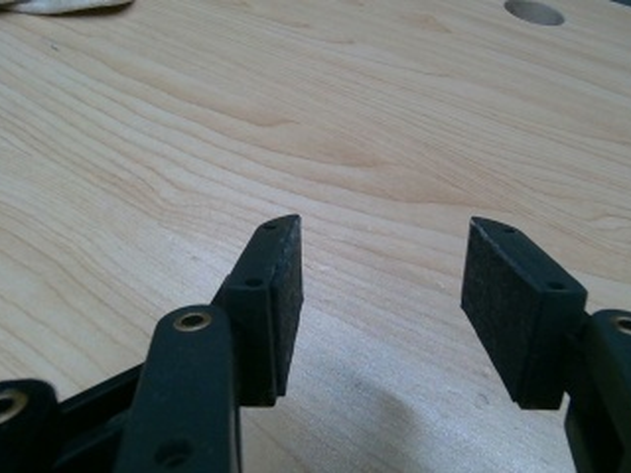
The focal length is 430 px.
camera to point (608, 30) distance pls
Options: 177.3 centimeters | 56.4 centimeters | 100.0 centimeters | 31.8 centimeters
31.8 centimeters
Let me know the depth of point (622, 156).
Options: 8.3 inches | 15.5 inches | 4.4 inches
8.3 inches
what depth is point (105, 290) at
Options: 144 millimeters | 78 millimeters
144 millimeters
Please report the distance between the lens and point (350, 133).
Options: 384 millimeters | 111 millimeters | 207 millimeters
207 millimeters
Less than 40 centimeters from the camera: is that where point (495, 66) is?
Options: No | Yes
Yes
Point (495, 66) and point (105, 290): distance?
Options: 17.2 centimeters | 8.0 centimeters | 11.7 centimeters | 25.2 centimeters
25.2 centimeters
